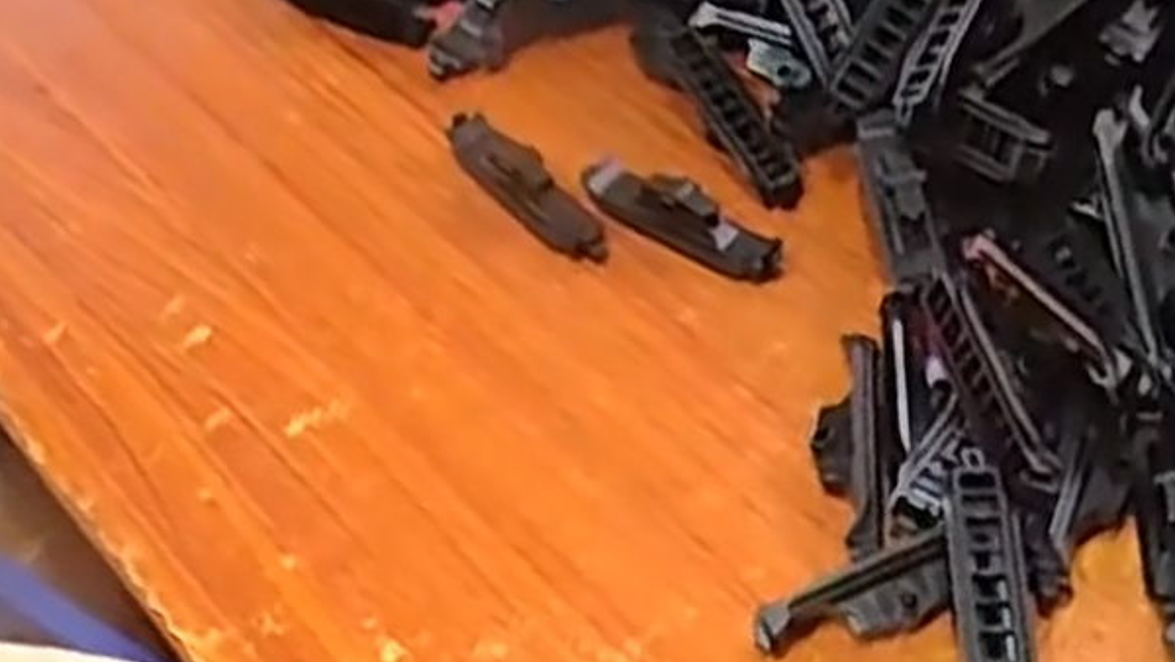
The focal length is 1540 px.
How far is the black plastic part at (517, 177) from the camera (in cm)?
53.6
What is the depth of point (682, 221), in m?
0.51
